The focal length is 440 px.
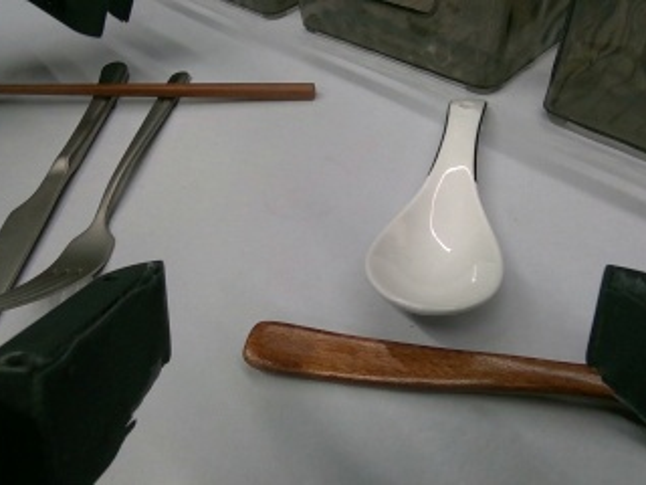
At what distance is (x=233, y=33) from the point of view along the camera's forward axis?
0.309 metres

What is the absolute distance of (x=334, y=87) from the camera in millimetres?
241

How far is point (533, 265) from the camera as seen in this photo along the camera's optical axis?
0.148 meters

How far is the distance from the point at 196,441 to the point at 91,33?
0.736ft

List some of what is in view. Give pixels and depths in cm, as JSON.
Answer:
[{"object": "wooden spoon", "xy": [420, 362], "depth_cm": 12.7}, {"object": "white spoon", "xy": [441, 243], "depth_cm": 14.7}]

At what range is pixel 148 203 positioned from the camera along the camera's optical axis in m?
0.203

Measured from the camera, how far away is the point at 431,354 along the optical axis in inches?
5.03

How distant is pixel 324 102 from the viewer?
234 millimetres

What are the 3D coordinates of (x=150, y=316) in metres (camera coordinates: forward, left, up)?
(0.078, 0.031, -0.013)

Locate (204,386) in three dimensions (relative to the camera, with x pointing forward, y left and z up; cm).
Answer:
(13.9, 3.7, -4.6)

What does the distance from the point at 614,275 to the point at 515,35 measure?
16.7cm

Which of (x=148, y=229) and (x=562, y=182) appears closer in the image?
(x=562, y=182)

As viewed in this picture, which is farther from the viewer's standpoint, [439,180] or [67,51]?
[67,51]

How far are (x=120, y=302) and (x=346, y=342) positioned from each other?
7.9 centimetres

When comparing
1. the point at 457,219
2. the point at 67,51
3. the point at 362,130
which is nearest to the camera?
the point at 457,219

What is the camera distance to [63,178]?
222 mm

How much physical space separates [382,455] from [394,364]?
0.025 meters

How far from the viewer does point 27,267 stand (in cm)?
18.8
